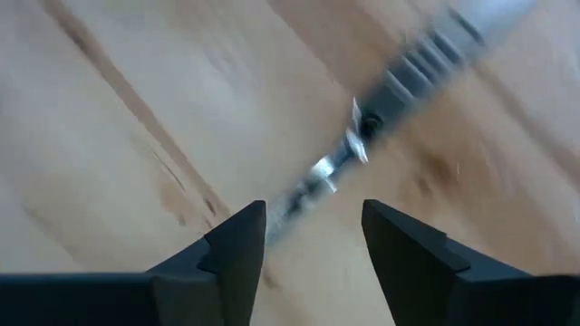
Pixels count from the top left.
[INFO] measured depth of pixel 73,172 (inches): 6.7
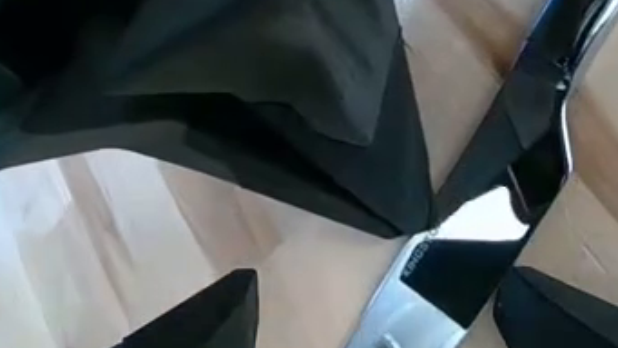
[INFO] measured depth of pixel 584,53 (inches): 3.6
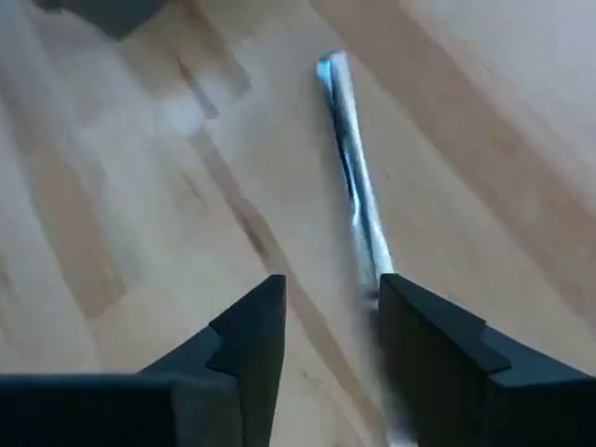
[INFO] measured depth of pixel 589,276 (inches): 5.7
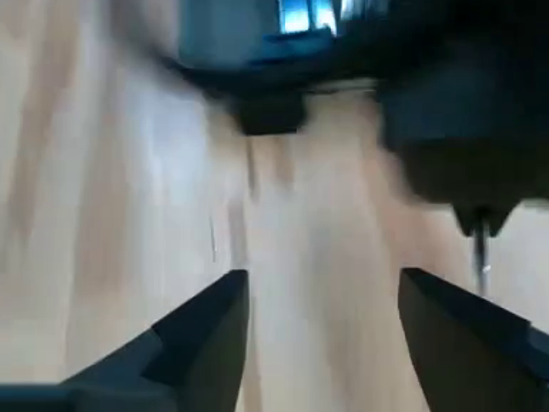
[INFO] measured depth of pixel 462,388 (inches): 3.0
